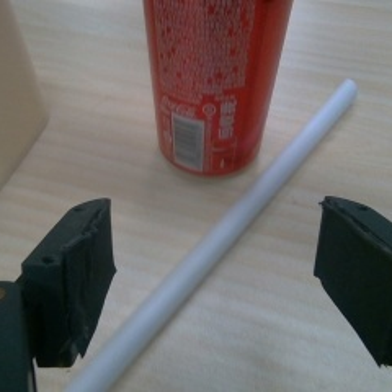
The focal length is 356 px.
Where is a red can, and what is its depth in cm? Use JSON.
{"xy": [216, 77], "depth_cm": 13.2}
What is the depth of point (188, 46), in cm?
12.4
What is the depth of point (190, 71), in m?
0.132
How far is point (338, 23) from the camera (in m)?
0.271
